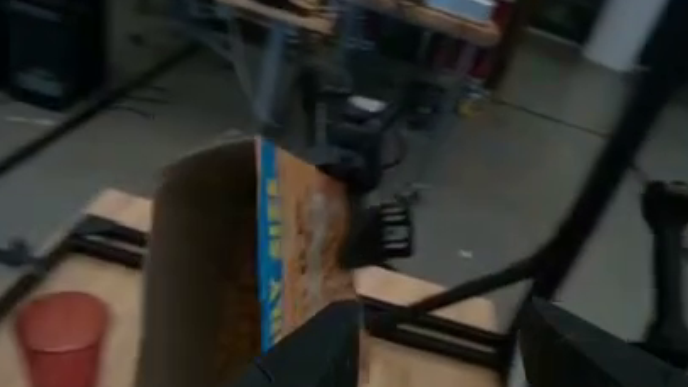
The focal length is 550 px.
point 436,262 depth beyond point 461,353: 171 centimetres
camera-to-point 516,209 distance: 326 centimetres
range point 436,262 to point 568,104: 338 centimetres
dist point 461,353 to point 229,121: 267 centimetres
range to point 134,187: 254 centimetres
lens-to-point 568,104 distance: 524 centimetres
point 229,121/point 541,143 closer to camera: point 229,121
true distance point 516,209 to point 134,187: 210 centimetres
